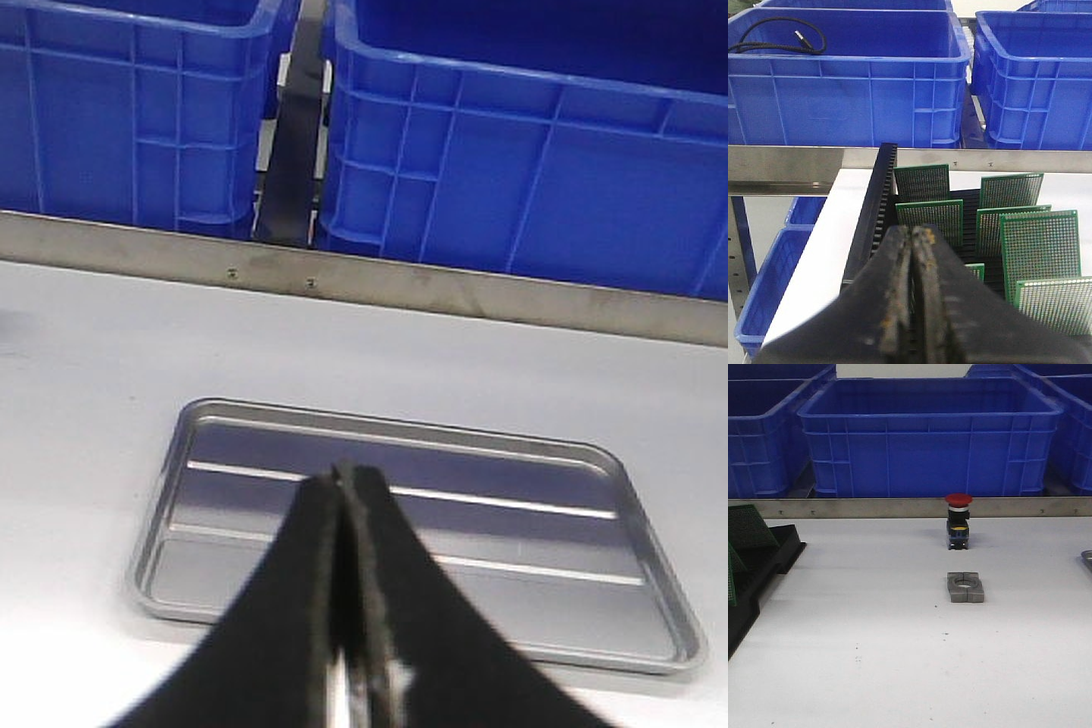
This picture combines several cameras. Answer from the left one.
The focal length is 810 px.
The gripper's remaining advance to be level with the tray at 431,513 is 0.238 m.
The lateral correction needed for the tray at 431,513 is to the right.
